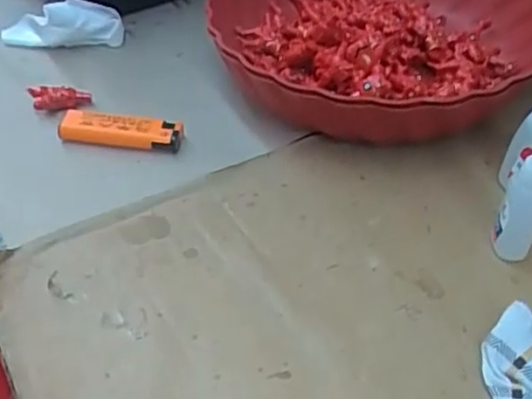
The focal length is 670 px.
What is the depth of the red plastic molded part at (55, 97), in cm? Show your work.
Edges: (31, 97), (92, 97)
Actual size: about 4.3 cm
Size in the image = 92 - 31 = 61 px
Distance from the camera = focal length * actual size / size in the image = 670 * 4.3 / 61 = 47.2 cm
